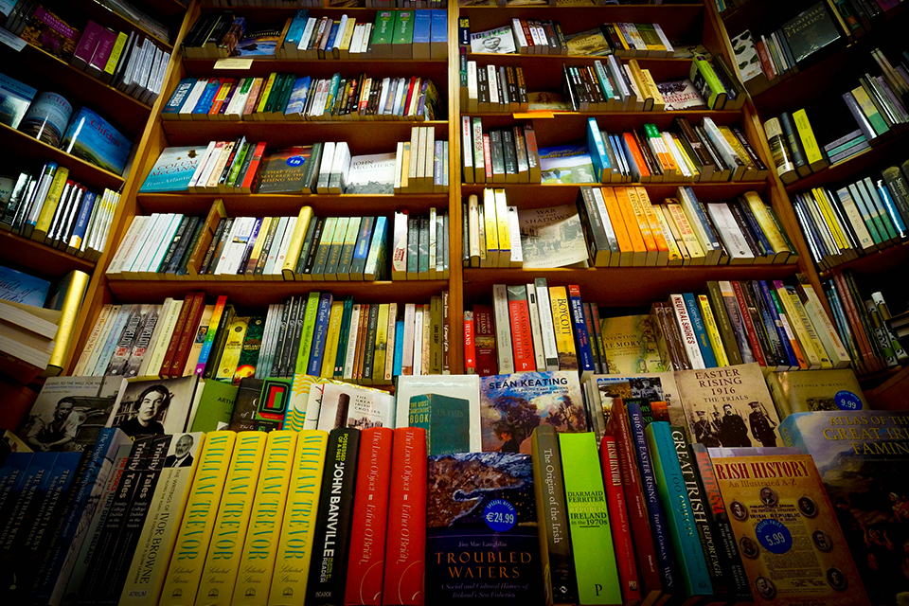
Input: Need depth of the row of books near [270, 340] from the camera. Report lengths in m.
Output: 1.39
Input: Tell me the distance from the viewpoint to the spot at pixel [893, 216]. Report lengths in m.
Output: 1.32
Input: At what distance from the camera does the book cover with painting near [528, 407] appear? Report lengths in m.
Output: 1.20
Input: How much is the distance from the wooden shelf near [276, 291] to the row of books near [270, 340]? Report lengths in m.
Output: 0.13
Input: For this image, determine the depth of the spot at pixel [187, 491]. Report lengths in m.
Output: 0.97
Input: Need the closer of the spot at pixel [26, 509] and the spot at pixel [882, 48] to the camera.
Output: spot at pixel [26, 509]
